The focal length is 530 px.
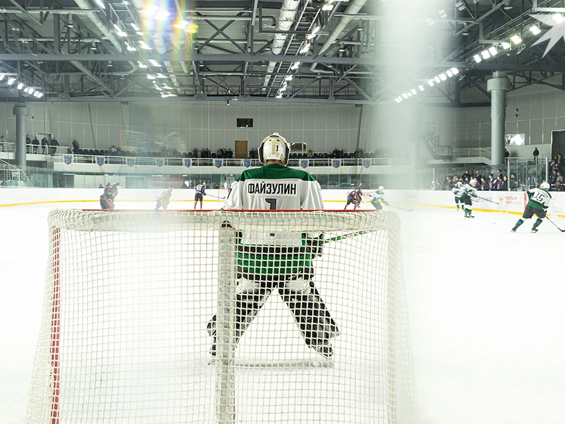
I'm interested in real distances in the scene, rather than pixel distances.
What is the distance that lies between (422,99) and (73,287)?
1.54 m

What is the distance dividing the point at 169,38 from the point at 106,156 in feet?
46.1

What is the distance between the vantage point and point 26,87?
23786 millimetres

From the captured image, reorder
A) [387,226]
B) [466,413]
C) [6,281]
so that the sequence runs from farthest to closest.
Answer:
[6,281], [466,413], [387,226]

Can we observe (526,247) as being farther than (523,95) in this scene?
No

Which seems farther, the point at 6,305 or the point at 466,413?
the point at 6,305

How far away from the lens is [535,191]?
1021 centimetres

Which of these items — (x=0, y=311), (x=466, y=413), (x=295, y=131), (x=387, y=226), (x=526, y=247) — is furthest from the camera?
(x=295, y=131)

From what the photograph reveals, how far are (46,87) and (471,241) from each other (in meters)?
26.0

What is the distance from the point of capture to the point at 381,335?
2281 mm

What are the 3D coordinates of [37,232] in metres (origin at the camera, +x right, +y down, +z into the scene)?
(-4.83, 0.40, 10.33)

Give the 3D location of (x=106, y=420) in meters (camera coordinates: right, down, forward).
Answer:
(-0.69, 0.82, 2.07)

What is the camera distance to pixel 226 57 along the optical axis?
634 inches

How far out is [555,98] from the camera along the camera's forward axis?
1086 inches

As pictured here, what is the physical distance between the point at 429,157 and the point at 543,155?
19.0 ft

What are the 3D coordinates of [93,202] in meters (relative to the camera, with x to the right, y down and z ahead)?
(-7.94, -0.40, 22.08)

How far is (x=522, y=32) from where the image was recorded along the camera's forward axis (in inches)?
595

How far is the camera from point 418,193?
201 centimetres

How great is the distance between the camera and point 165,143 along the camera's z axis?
110 ft

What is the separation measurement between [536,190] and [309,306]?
29.7 feet

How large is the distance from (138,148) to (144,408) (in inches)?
1164

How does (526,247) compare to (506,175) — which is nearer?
(526,247)

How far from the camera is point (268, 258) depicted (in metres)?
2.01
